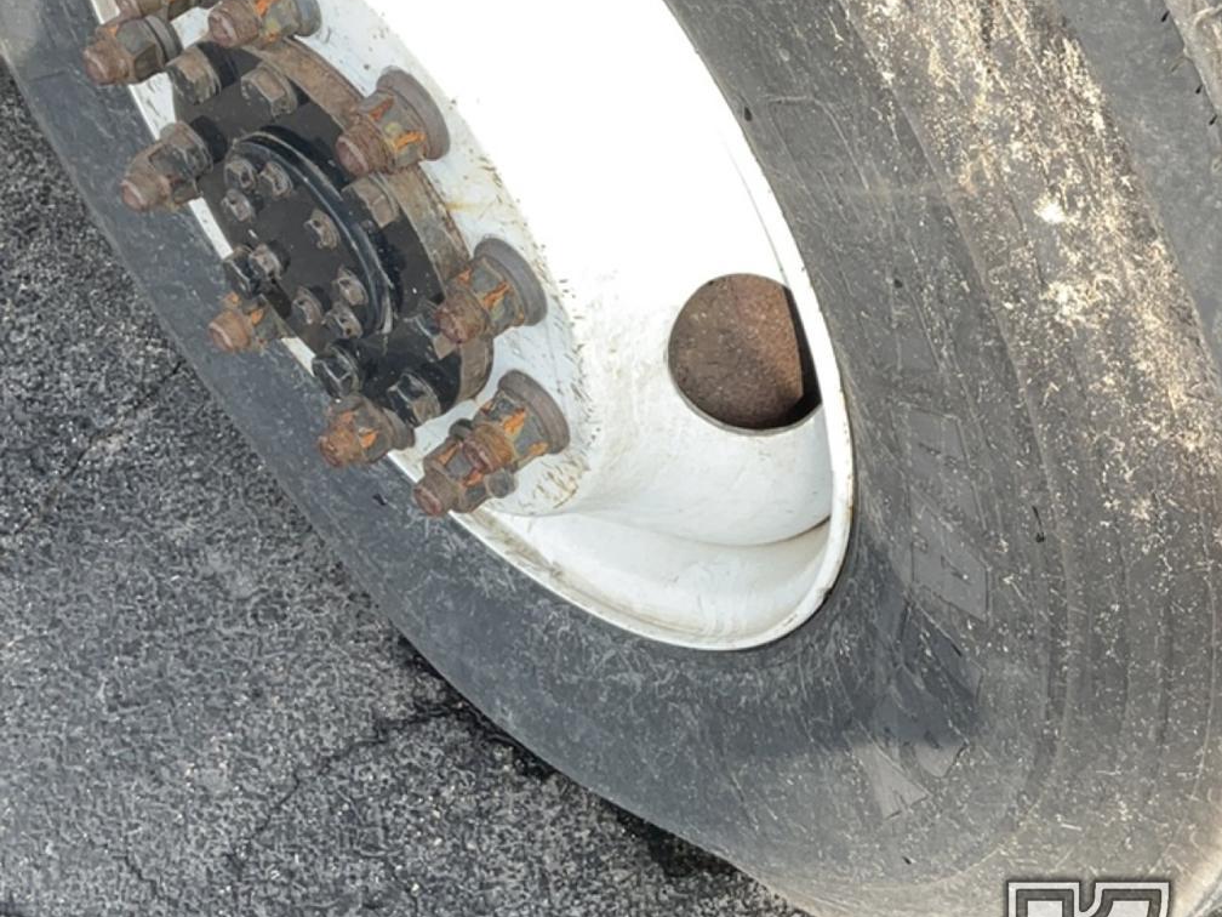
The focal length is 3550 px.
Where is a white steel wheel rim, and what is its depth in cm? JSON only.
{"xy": [531, 171], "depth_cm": 165.7}
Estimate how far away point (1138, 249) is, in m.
1.44
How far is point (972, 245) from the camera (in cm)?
145.6
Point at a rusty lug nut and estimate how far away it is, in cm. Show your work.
Location: (490, 448)
Edges: (420, 511), (550, 397)
Size in pixels = √((550 - 420)² + (511 - 397)²) = 173 px
Actual size ≈ 8.4 cm
Distance = focal length × actual size / size in pixels = 3550 × 8.4 / 173 = 172.4 cm
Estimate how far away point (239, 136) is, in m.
1.74
